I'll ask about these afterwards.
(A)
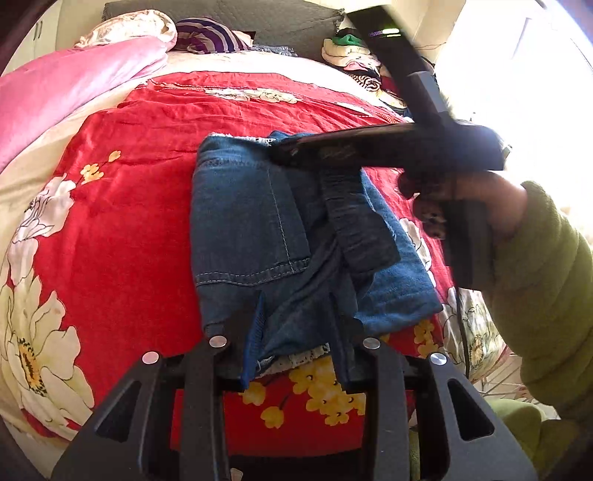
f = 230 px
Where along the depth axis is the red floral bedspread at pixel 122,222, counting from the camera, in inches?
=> From the viewpoint of this photo, the red floral bedspread at pixel 122,222 is 5.5 inches away.
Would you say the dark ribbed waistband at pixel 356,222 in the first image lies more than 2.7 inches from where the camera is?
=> Yes
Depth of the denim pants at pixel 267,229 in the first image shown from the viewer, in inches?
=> The distance between the lens and the denim pants at pixel 267,229 in the first image shown is 5.1 inches.
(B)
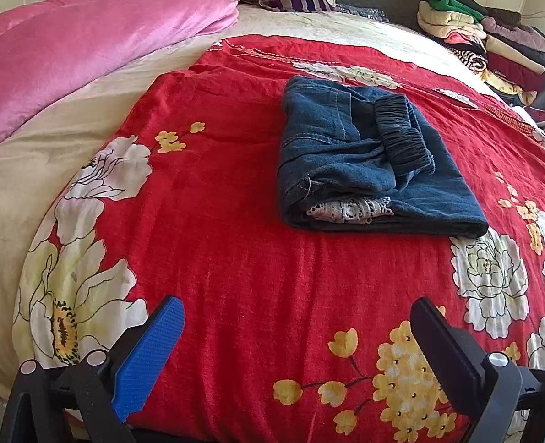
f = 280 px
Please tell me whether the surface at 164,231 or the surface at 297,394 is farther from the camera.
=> Of the surface at 164,231 and the surface at 297,394, the more distant from the viewpoint is the surface at 164,231.
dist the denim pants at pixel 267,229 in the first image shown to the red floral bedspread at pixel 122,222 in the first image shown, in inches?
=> The straight-line distance between the denim pants at pixel 267,229 in the first image shown and the red floral bedspread at pixel 122,222 in the first image shown is 4.7 inches.
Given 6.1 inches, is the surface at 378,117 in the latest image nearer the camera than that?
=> No
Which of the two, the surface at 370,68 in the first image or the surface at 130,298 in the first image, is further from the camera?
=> Of the surface at 370,68 in the first image and the surface at 130,298 in the first image, the one with the larger depth is the surface at 370,68 in the first image.
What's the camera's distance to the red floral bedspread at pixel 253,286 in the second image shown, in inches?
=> The scene depth at the red floral bedspread at pixel 253,286 in the second image shown is 6.8 inches.
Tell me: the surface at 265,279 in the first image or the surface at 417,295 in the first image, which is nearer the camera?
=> The surface at 265,279 in the first image and the surface at 417,295 in the first image differ in depth, and the closer of them is the surface at 265,279 in the first image.
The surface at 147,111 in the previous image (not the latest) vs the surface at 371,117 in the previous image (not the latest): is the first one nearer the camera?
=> Yes
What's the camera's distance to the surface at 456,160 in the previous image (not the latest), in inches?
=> In camera coordinates, the surface at 456,160 in the previous image (not the latest) has a depth of 3.4 inches.
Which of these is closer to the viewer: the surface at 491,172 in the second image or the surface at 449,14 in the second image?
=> Of the surface at 491,172 in the second image and the surface at 449,14 in the second image, the lower depth value goes to the surface at 491,172 in the second image.
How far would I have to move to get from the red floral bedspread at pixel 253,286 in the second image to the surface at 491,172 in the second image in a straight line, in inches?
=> The vector from the red floral bedspread at pixel 253,286 in the second image to the surface at 491,172 in the second image has a length of 13.7 inches.
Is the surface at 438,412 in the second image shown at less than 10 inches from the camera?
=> Yes
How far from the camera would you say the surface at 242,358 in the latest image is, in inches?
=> The scene depth at the surface at 242,358 in the latest image is 5.8 inches.
